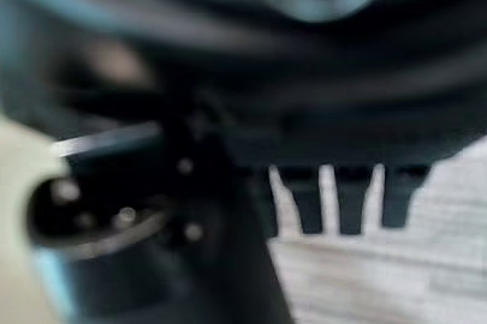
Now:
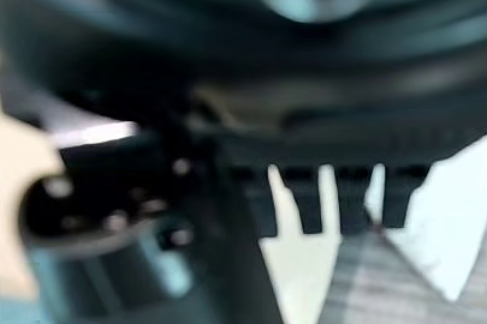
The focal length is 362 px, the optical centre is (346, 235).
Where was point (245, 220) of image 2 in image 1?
on the gripper
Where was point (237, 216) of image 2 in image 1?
on the gripper
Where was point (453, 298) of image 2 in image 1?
hidden
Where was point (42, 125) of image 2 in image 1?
on the gripper
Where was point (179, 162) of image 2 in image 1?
on the gripper
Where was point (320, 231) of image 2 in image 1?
on the gripper
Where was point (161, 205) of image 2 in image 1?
on the gripper
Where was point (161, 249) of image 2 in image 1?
on the gripper
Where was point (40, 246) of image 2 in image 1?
on the gripper
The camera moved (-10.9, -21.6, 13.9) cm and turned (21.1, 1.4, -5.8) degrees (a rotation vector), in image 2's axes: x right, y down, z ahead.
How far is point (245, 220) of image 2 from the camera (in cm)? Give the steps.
Match in image 1: it moves with the camera, so can't triangulate
Estimated depth ~ 9.2 cm
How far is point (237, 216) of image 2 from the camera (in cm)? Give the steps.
Match in image 1: it moves with the camera, so can't triangulate
Estimated depth ~ 8.8 cm
